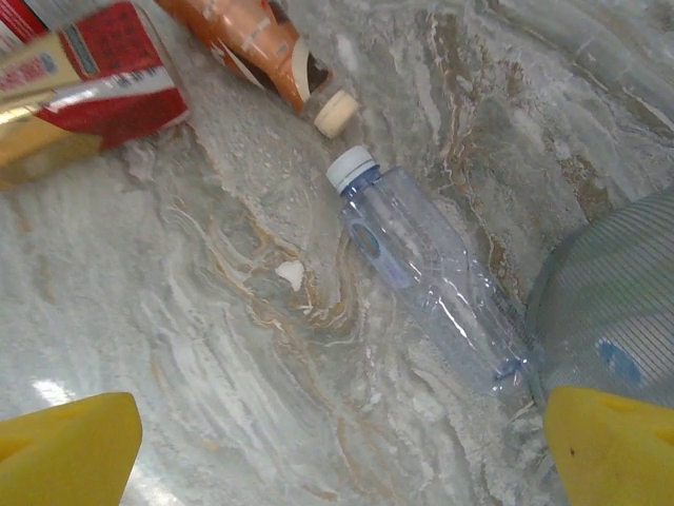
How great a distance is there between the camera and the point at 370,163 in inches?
10.50

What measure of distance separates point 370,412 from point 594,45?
13.71 inches

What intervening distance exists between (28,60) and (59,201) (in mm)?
93

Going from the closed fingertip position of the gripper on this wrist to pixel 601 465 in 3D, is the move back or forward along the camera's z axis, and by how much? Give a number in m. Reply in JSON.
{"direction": "back", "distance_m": 0.018}

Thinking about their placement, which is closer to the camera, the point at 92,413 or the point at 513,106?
the point at 92,413

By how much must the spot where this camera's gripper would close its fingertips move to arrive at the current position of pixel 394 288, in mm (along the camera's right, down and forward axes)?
(37, -12, 189)

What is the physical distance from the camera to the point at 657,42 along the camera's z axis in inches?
13.65

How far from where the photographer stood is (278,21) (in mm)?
270

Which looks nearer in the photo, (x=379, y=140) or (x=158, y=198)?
(x=158, y=198)

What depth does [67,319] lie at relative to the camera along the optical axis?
0.906 ft

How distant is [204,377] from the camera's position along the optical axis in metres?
0.28

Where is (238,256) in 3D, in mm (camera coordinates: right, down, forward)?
(-71, 2, 292)

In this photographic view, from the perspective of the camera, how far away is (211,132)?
304 mm

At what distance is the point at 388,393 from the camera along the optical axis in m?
0.29

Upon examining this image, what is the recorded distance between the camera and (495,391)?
266mm

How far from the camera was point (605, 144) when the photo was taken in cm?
32.8

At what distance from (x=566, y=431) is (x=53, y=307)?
12.12 inches

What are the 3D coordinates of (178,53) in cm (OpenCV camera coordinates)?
(-12.2, -15.3, 31.2)

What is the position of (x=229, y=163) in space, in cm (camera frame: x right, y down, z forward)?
(-8.0, -6.6, 30.2)

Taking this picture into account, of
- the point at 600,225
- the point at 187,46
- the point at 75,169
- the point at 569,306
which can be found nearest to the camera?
the point at 569,306

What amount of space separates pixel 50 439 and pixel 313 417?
0.23 m

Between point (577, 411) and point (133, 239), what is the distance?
11.21 inches

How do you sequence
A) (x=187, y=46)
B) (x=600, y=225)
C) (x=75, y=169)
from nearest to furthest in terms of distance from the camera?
(x=600, y=225) < (x=75, y=169) < (x=187, y=46)

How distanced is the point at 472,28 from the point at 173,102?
0.24 metres

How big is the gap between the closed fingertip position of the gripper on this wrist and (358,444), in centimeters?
20.9

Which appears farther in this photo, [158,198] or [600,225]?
[158,198]

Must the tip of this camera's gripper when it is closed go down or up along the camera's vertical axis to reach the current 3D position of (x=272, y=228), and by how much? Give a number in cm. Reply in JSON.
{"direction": "up", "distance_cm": 5.4}
